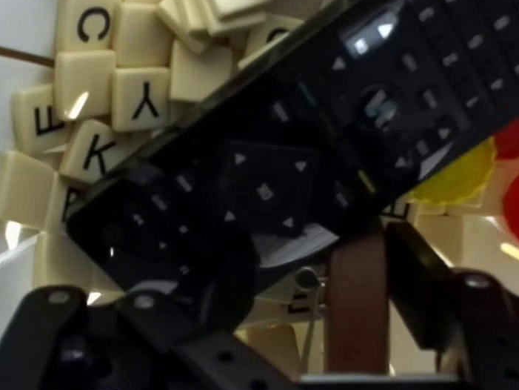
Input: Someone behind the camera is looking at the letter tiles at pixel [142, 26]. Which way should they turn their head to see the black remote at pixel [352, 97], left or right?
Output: Right.
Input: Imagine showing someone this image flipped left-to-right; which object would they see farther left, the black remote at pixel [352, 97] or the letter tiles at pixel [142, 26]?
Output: The black remote.
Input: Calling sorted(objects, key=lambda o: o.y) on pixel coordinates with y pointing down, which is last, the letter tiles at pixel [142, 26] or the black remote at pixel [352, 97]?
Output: The black remote.
